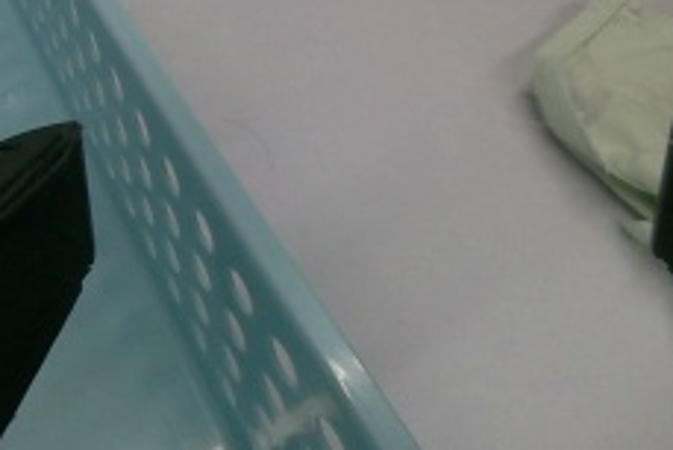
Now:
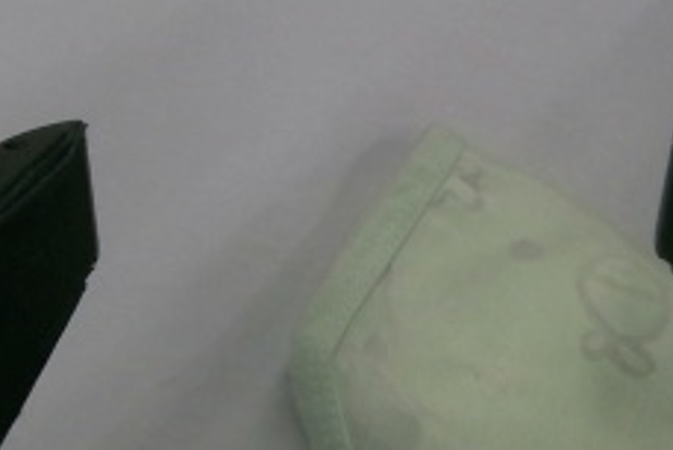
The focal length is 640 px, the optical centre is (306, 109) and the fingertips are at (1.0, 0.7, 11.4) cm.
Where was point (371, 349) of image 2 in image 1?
[583, 64]
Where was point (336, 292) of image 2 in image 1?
[559, 42]
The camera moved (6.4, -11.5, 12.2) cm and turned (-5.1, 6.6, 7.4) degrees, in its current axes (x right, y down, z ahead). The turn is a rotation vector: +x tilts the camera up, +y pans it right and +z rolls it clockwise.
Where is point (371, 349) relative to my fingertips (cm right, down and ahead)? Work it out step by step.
Match in image 1: (583, 64)
Lens distortion: small
With the camera's turn undone = (583, 64) rotated by (5.1, -6.6, -7.4) degrees = (491, -20)
Parallax in y = -20 - 349 = -369 px
Pixels from centre = -20 - 109 = -129 px
Depth = (focal length · move down - pixels from centre · move ahead) / parallax = (640 · (-11.5) - (-129) · 12.2) / (-369) = (-7360 - (-1573.8)) / (-369) = -5786.2 / (-369) = 15.7 cm
Right of the camera = (x - centre x) · depth / focal length = (371 - 306) · 15.7 / 640 = 1.6 cm
Down from the camera = (y - centre y) · depth / focal length = (349 - 109) · 15.7 / 640 = 5.9 cm
Offset = (right, down, depth) - fingertips = (1.6, 5.9, 15.7) - (1.0, 0.7, 11.4) = (0.6, 5.2, 4.3) cm
Between the fingers? no
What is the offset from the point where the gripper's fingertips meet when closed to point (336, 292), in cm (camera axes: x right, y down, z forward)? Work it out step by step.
Match in image 1: (559, 42)
Lens distortion: small
With the camera's turn undone = (559, 42) rotated by (5.1, -6.6, -7.4) degrees = (466, -39)
Parallax in y = -39 - 292 = -331 px
Pixels from centre = -39 - 109 = -148 px
Depth = (focal length · move down - pixels from centre · move ahead) / parallax = (640 · (-11.5) - (-148) · 12.2) / (-331) = (-7360 - (-1805.6)) / (-331) = -5554.4 / (-331) = 16.8 cm
Right of the camera = (x - centre x) · depth / focal length = (336 - 306) · 16.8 / 640 = 0.8 cm
Down from the camera = (y - centre y) · depth / focal length = (292 - 109) · 16.8 / 640 = 4.8 cm
Offset = (right, down, depth) - fingertips = (0.8, 4.8, 16.8) - (1.0, 0.7, 11.4) = (-0.2, 4.1, 5.4) cm
Between the fingers? no
